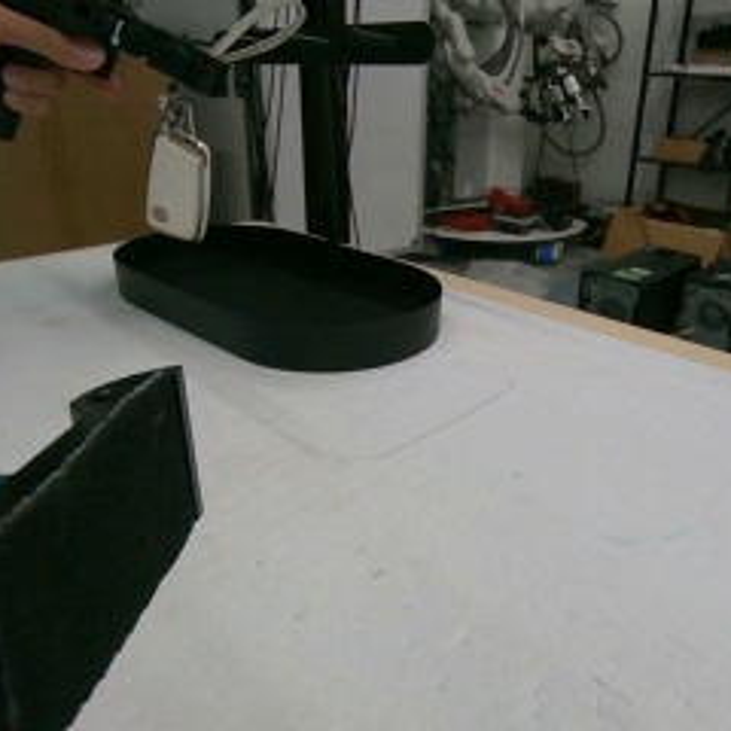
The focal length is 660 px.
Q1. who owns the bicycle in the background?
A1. i can't tell who owns it from a photo.

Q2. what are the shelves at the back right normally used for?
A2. storing things

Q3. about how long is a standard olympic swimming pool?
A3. 50 metres

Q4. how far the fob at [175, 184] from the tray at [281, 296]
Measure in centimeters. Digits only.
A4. 13.0

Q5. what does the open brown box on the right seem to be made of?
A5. cardboard

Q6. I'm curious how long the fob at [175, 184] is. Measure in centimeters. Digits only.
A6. 8.3

